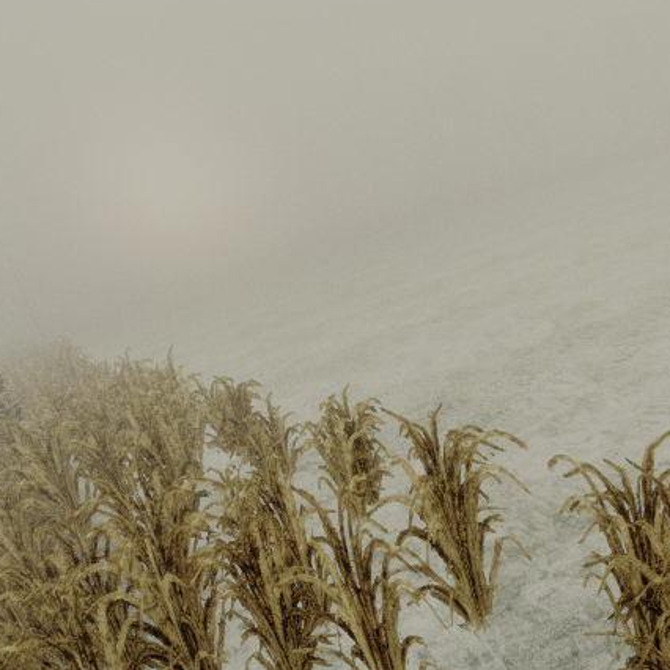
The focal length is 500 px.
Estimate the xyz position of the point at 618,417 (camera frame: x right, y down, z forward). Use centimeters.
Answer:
(366, 107, 610)

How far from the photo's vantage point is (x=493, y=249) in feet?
79.7

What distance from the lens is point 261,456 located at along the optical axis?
647cm

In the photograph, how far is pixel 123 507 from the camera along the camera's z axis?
3.68 meters

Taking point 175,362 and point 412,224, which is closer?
point 175,362

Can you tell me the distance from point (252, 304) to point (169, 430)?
97.3ft

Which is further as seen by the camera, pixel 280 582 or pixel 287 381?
pixel 287 381

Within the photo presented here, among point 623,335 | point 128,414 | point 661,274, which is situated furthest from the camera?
point 661,274

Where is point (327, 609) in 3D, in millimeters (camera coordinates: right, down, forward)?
(-56, 2356, 4126)

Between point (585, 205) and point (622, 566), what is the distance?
3241 centimetres

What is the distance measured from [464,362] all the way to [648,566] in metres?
7.74

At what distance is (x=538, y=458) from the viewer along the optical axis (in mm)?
5810

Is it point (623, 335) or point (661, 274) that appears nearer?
point (623, 335)

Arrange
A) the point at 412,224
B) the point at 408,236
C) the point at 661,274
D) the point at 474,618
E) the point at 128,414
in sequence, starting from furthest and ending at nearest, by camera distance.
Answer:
the point at 412,224
the point at 408,236
the point at 661,274
the point at 128,414
the point at 474,618

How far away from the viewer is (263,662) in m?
3.27

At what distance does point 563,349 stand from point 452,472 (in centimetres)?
654

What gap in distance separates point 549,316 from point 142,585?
10.1 meters

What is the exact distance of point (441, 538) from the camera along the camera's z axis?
3.51 m

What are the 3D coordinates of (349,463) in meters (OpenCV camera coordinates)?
(0.18, 1.43, 5.45)

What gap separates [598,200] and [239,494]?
109ft
